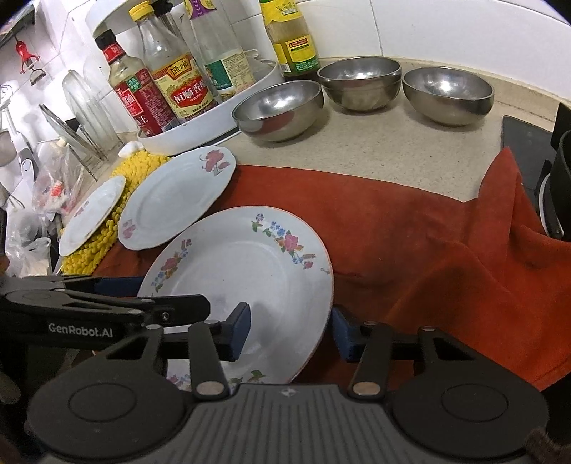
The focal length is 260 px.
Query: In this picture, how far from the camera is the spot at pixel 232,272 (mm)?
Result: Maybe 208 mm.
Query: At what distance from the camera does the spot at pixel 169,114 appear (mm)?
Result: Its depth is about 374 mm.
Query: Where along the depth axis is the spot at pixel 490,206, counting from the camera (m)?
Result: Maybe 0.126 m.
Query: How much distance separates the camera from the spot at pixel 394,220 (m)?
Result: Depth: 0.191 m.
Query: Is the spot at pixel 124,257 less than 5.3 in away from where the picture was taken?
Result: No.
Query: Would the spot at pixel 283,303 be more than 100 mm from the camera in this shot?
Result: Yes.
